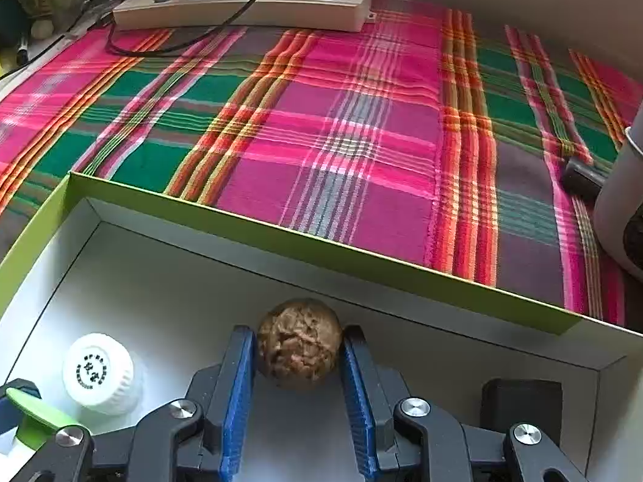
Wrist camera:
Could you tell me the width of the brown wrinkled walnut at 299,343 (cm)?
about 2.6 centimetres
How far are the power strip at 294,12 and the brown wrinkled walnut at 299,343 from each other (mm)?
about 273 millimetres
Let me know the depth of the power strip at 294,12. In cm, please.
about 26.9 centimetres
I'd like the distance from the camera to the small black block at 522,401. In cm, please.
about 9.3 centimetres
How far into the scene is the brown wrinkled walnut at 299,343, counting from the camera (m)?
about 0.108 metres
